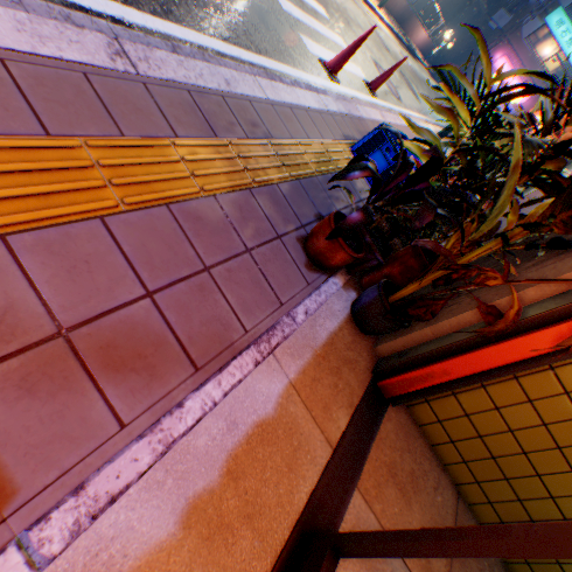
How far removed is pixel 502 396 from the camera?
7.14ft

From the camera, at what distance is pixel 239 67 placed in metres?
3.45

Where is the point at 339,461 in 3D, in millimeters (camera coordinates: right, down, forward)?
(234, 800, 1696)

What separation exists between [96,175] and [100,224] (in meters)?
0.22

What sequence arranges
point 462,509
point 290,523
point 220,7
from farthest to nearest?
1. point 220,7
2. point 462,509
3. point 290,523

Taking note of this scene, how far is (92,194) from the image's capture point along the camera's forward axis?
52.4 inches

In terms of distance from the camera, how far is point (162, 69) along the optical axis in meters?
2.07

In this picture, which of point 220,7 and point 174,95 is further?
point 220,7

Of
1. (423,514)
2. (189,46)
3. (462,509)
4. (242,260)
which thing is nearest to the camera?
(242,260)

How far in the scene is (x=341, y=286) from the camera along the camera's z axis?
2.53m

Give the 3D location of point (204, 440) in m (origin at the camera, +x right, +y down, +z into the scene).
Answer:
(-0.28, 0.53, 1.23)

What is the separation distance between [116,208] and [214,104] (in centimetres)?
128

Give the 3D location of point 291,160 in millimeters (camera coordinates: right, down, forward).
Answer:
(25, -934, 2841)

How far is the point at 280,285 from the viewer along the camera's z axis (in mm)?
1994

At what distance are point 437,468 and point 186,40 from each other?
3553 millimetres

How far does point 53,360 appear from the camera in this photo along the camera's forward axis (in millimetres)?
980

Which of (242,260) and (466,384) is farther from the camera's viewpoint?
(466,384)

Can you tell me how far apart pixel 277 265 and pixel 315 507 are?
116cm

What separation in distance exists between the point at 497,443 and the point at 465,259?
1.10m

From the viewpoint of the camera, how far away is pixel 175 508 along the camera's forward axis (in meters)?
1.06

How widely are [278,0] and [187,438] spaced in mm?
6567

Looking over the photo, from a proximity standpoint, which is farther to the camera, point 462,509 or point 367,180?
point 367,180

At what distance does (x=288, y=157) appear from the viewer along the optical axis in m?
2.84
